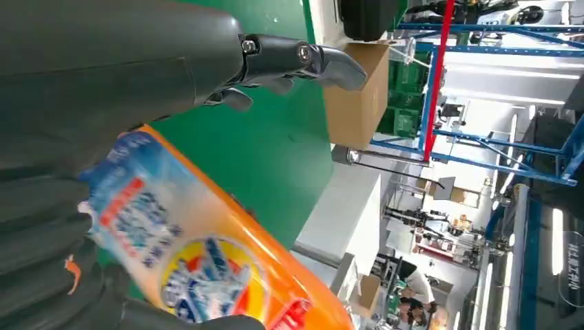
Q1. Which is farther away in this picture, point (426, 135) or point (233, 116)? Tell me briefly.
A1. I think point (426, 135).

